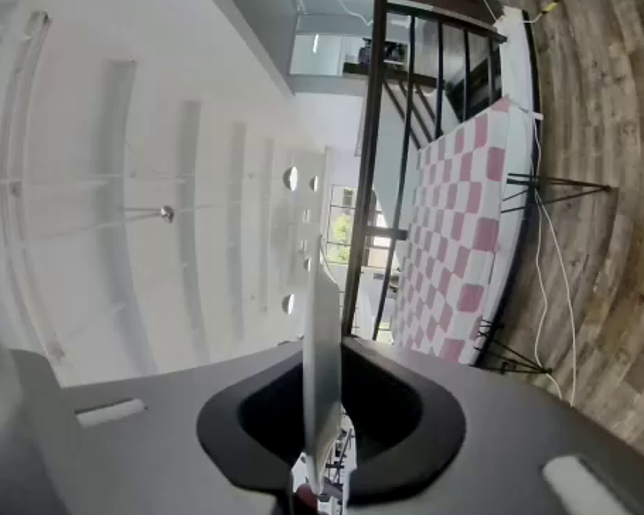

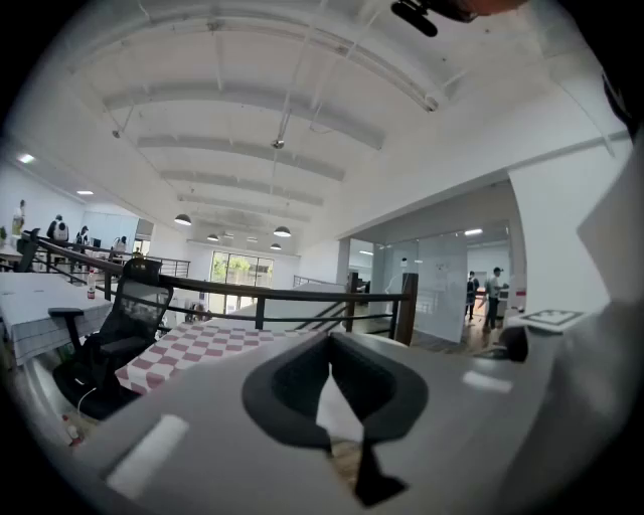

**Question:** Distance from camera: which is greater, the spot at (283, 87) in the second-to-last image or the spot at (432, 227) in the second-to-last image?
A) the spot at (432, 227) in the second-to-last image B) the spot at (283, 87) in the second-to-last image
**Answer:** B)

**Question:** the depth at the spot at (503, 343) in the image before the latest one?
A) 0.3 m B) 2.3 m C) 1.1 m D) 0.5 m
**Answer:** C)

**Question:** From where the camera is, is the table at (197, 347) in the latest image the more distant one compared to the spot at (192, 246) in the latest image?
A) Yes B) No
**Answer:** B)

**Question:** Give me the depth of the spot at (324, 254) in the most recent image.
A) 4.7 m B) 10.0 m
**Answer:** A)

